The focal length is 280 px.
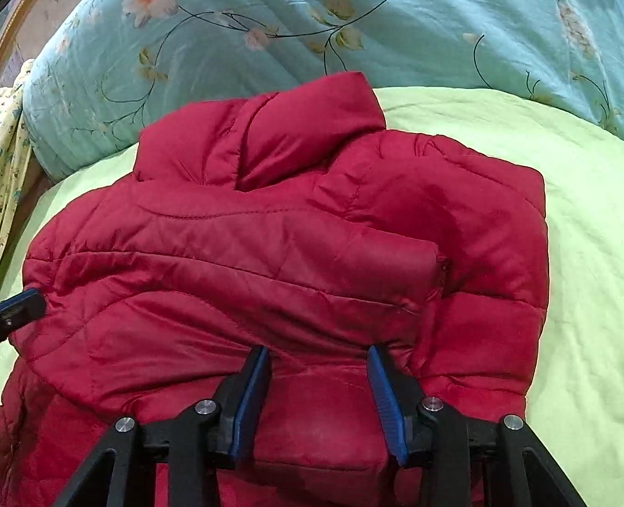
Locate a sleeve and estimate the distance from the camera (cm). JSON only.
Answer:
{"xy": [381, 249], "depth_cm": 10.5}

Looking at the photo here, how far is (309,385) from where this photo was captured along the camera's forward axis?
0.109 meters

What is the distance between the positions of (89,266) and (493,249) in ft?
0.698

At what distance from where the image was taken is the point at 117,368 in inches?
4.17

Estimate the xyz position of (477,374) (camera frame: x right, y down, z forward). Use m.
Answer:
(0.064, 0.045, 0.087)

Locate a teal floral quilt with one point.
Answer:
[358, 20]

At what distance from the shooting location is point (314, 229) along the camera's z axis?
0.377ft

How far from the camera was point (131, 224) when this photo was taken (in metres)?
0.132

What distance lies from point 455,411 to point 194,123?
11.89 inches

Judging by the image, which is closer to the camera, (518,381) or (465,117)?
(518,381)

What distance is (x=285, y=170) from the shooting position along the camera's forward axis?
0.688ft

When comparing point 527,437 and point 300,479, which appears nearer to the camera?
point 527,437

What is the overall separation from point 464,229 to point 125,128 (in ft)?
1.684

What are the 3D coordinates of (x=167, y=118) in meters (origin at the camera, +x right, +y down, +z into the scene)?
(-0.163, -0.158, 0.266)

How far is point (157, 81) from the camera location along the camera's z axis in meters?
0.305

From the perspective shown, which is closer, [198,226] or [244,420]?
[244,420]

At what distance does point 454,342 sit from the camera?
0.321ft

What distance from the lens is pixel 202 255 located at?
0.122 metres

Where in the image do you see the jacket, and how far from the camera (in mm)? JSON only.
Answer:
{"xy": [220, 276], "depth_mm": 119}

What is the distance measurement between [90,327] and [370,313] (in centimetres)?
14.7
